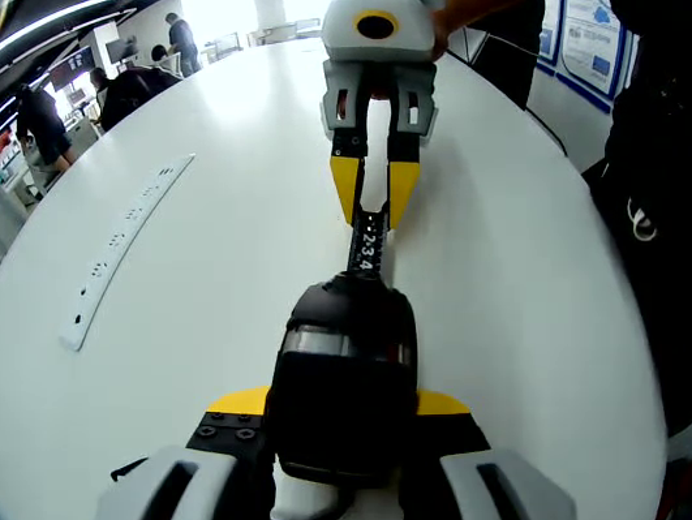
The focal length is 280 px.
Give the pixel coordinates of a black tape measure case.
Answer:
(339, 385)

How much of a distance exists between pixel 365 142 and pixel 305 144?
0.16 meters

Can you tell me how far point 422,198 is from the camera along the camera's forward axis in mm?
243

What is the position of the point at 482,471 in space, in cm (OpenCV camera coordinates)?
(3.6, 5.5, 4.9)

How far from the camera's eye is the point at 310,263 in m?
0.20

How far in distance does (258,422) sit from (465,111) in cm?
50.3

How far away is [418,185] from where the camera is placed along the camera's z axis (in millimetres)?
255

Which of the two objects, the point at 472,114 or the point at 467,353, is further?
the point at 472,114

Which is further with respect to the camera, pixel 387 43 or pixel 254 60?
pixel 254 60

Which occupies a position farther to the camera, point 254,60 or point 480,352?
point 254,60

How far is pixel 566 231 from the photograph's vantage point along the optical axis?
21.4 cm

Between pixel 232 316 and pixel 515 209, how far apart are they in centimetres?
26.9

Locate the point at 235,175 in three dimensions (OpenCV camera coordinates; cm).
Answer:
(-12.6, -9.6, 28.4)

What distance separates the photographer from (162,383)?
14.3cm

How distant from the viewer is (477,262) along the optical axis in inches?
7.70

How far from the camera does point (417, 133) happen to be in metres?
0.17

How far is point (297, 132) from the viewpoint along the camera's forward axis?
1.121 feet

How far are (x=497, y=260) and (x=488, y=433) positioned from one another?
132mm
